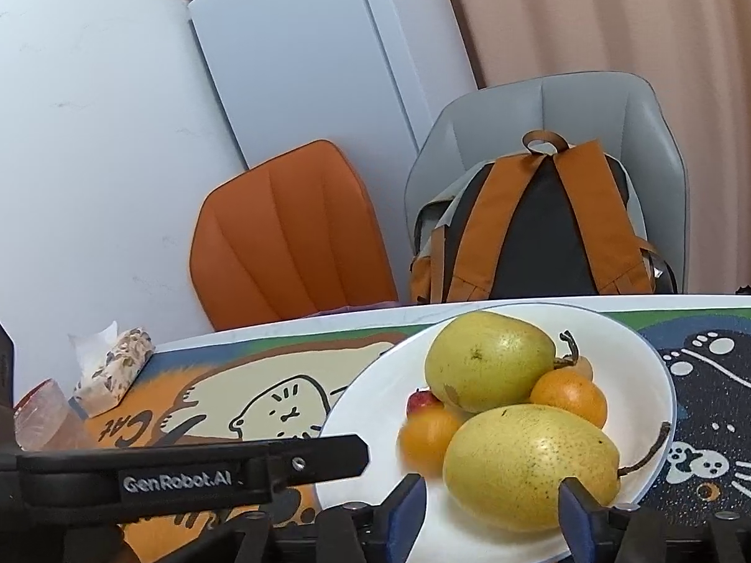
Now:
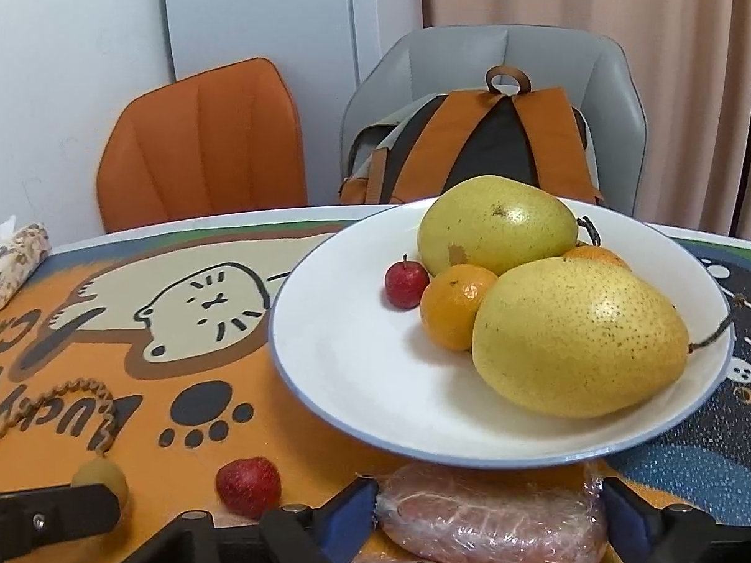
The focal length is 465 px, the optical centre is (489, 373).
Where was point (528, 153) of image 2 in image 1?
[571, 217]
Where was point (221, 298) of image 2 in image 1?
[294, 412]
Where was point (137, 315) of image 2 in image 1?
[231, 425]
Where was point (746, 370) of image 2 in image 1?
[717, 463]
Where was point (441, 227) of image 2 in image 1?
[437, 368]
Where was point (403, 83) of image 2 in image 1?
[453, 155]
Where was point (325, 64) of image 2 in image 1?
[383, 139]
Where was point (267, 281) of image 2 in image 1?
[330, 395]
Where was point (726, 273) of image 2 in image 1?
[730, 346]
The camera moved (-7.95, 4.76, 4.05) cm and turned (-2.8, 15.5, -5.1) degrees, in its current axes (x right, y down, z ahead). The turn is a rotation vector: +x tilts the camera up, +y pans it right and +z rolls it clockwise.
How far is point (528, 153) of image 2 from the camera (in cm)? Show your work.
Match in image 1: (571, 217)
Lens distortion: too large to triangulate
Depth ≈ 54.5 cm
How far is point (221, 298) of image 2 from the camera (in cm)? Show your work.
Match in image 1: (294, 412)
Lens distortion: too large to triangulate
Depth ≈ 27.2 cm
